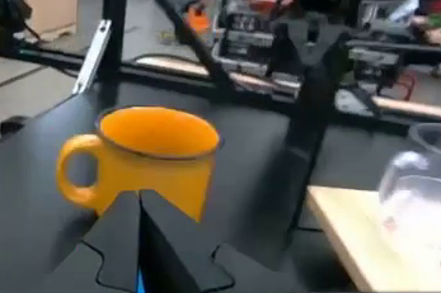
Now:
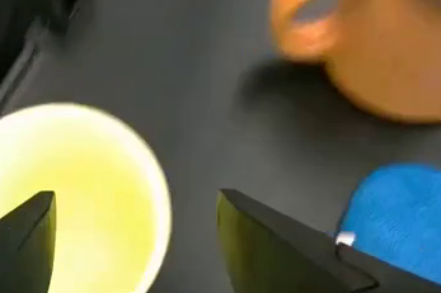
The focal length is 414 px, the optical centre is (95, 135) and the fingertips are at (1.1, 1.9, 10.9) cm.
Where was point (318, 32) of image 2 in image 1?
[89, 192]
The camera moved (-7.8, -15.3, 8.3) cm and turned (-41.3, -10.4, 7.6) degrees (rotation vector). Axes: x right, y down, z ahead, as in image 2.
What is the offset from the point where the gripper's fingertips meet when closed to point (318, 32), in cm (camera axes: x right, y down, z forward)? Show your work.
In image 1: (89, 192)
Lens distortion: small
With the camera's turn undone = (89, 192) rotated by (41.3, 10.4, -7.6) degrees = (160, -146)
Disparity in y = -146 - 32 = -178 px
Pixels from centre = -146 - 135 = -281 px
Depth = (focal length * move down - pixels from centre * move ahead) / disparity = (414 * (-15.3) - (-281) * 8.3) / (-178) = (-6334.2 - (-2332.3)) / (-178) = -4001.9 / (-178) = 22.5 cm
Right of the camera = (x - centre x) * depth / focal length = (318 - 95) * 22.5 / 414 = 12.1 cm
Down from the camera = (y - centre y) * depth / focal length = (32 - 135) * 22.5 / 414 = -5.6 cm
Offset = (right, down, depth) - fingertips = (12.1, -5.6, 22.5) - (1.1, 1.9, 10.9) = (11.0, -7.5, 11.6) cm
Is that point where the fingertips would close? no
